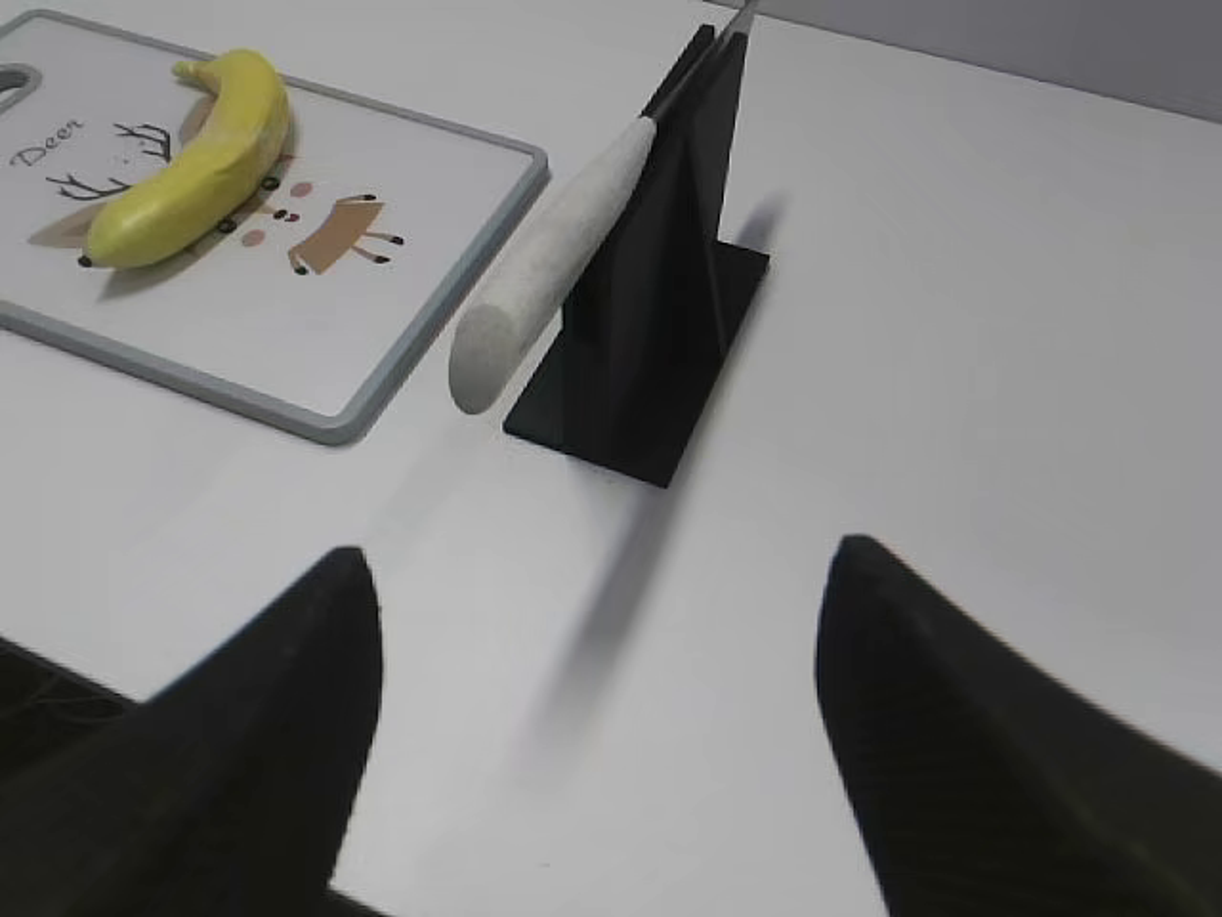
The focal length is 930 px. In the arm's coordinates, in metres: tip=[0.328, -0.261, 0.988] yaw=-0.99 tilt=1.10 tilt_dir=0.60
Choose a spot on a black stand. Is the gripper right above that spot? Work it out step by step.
Black stand: pixel (659, 287)
Where the gripper would land: below the image
Error right in the image: about 0.023 m
Error up in the image: about 0.226 m
Image right, in the arm's axes = (cos(yaw), sin(yaw)) = (cos(-0.99), sin(-0.99)) = (0.549, -0.836)
Image up, in the arm's axes = (-sin(yaw), cos(yaw)) = (0.836, 0.549)
Move = error right * image right + error up * image up = 0.023 * (0.549, -0.836) + 0.226 * (0.836, 0.549) = (0.202, 0.105) m
Target = tip + move = (0.328, -0.261) + (0.202, 0.105) = (0.530, -0.156) m
Distance to move = sqrt(0.202^2 + 0.105^2) = 0.228 m
Lined up (within 0.02 m)? 0.228 >= 0.02, so no
